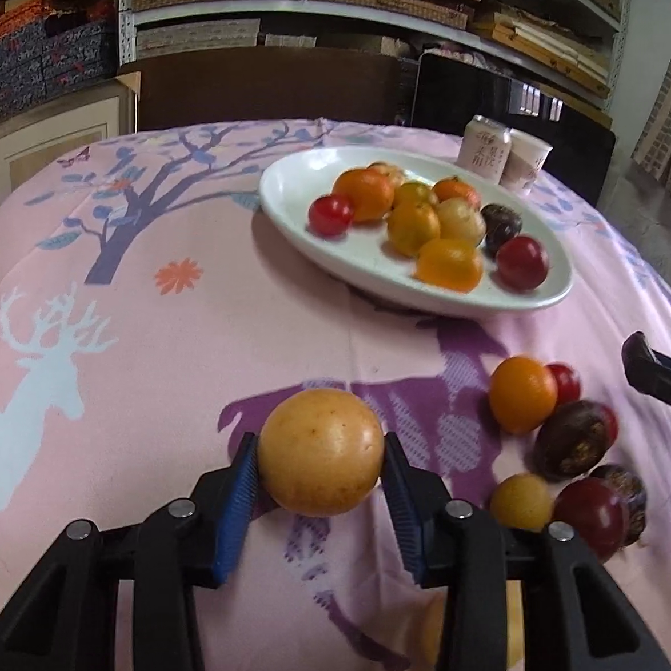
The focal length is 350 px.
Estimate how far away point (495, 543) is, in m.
0.062
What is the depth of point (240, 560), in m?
0.113
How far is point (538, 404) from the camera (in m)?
0.136
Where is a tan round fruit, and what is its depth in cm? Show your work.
Position in the image: (322, 451)
Edges: (257, 452), (383, 452)
Size in pixels = 383 - 257 = 126 px
Actual size ≈ 4.0 cm
Depth = focal length · actual size / size in pixels = 350 · 4.0 / 126 = 11.1 cm
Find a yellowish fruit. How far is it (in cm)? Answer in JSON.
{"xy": [430, 631], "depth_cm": 8.4}
